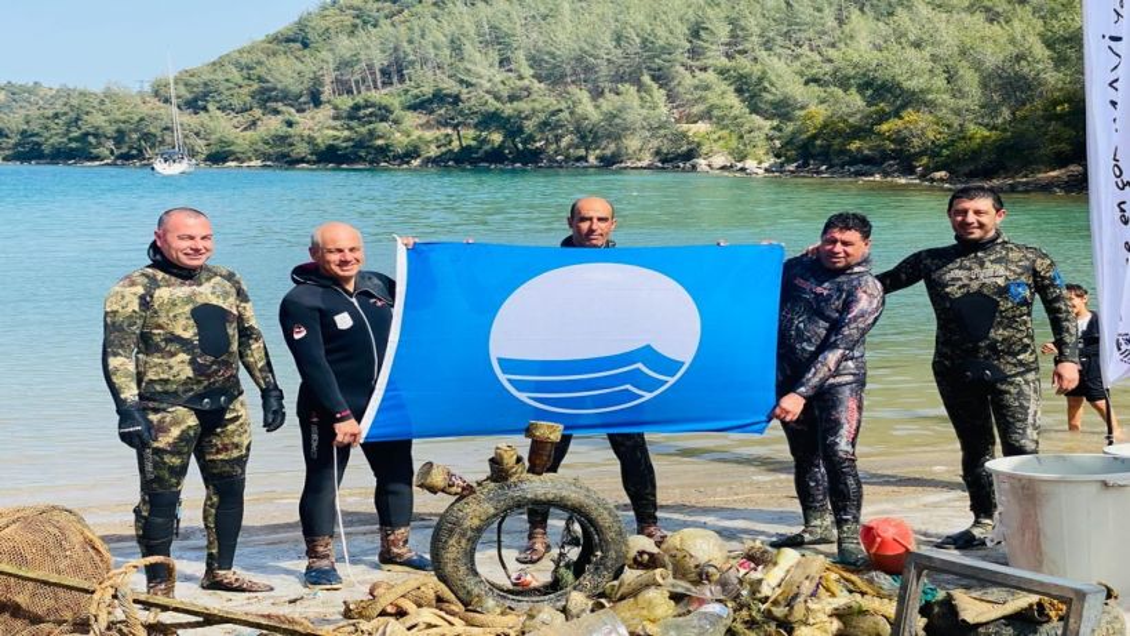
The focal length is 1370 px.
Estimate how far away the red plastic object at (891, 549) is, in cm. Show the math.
Edge pixels: (889, 516), (889, 574)
Real size ≈ 26.6 cm
Size in pixels = 574 − 516 = 58 px
Depth = focal length × real size / size in pixels = 1370 × 26.6 / 58 = 628.3 cm
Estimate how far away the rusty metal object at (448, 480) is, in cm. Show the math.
Edge pixels: (417, 472), (473, 490)
Real size ≈ 25.5 cm
Size in pixels = √((473 − 417)² + (490 − 472)²) = 59 px
Depth = focal length × real size / size in pixels = 1370 × 25.5 / 59 = 592.1 cm
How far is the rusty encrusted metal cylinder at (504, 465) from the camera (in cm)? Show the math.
Edge pixels: (487, 463), (526, 463)
Real size ≈ 16.5 cm
Size in pixels = 526 − 487 = 39 px
Depth = focal length × real size / size in pixels = 1370 × 16.5 / 39 = 579.6 cm
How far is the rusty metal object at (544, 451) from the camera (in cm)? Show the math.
Edge pixels: (540, 421), (540, 475)
Real size ≈ 23.8 cm
Size in pixels = 475 − 421 = 54 px
Depth = focal length × real size / size in pixels = 1370 × 23.8 / 54 = 603.8 cm
